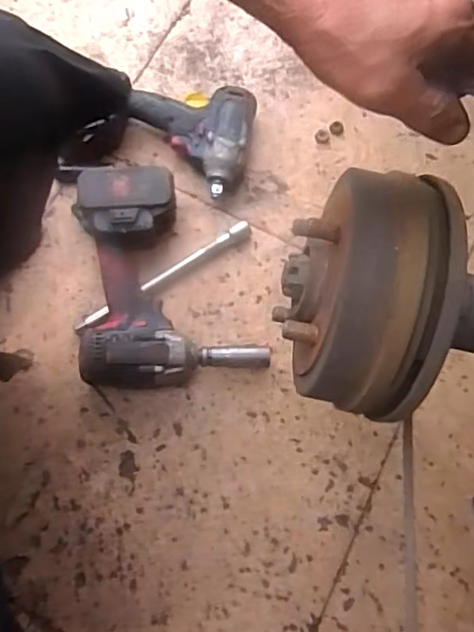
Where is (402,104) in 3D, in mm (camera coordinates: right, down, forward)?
(81, -104, 288)

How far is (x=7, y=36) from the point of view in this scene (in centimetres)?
34.0

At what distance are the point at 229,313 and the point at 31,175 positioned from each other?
36.0cm

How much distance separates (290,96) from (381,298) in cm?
53.3

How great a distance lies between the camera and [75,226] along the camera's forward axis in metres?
0.72

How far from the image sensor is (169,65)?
2.594ft

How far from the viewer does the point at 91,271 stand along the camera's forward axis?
2.313 ft

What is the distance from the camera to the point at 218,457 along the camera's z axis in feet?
2.17

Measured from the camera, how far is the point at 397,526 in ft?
2.15

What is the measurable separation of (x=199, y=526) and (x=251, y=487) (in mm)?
68

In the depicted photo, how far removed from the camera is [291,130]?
30.75 inches

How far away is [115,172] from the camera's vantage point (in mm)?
666

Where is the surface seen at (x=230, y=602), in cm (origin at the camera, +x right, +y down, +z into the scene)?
(-0.8, 29.1, 62.6)

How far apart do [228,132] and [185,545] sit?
1.552 ft

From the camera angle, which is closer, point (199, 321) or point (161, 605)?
point (161, 605)

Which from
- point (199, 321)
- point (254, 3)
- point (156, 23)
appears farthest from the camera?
point (156, 23)

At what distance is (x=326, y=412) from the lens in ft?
2.25

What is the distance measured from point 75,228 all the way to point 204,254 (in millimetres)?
164

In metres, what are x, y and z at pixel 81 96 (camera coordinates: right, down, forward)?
(-0.097, -0.138, 0.356)

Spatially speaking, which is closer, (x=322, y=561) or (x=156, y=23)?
(x=322, y=561)

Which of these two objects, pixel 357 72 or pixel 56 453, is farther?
pixel 56 453

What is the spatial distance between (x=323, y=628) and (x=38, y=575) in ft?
0.97

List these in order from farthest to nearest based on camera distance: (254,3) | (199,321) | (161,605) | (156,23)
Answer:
(156,23)
(199,321)
(161,605)
(254,3)
